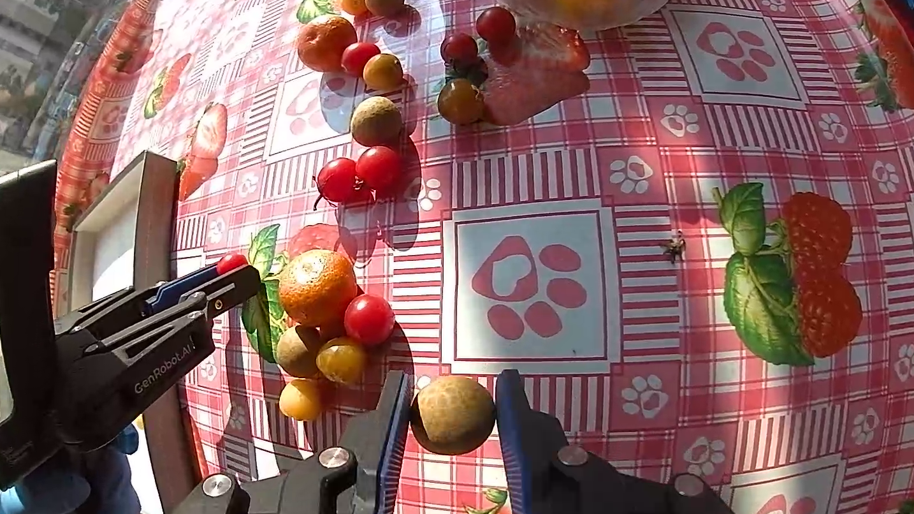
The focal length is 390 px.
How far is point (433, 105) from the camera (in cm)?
19.0
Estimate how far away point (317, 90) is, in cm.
22.2
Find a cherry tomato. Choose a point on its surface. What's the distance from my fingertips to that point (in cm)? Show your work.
Where the fingertips would meet: at (453, 392), depth ≈ 12.9 cm
Cherry tomato: at (369, 319), depth ≈ 16.5 cm
Forward = object depth − fingertip depth = 16.5 − 12.9 = 3.6 cm
Right of the fingertips ≈ -3.5 cm
Down from the fingertips ≈ -2.1 cm
Total distance = √(forward² + right² + down²) = √(3.6² + (-3.5)² + (-2.1)²) = 5.4 cm
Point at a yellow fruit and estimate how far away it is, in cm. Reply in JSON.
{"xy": [341, 356], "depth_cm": 16.6}
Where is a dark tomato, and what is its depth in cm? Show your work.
Pixel: (380, 166)
Edges: (366, 184), (394, 150)
Apparent size = √((394 − 366)² + (184 − 150)²) = 44 px
Actual size ≈ 2.1 cm
Depth = focal length × actual size ÷ apparent size = 390 × 2.1 ÷ 44 = 18.6 cm
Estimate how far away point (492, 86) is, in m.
0.182
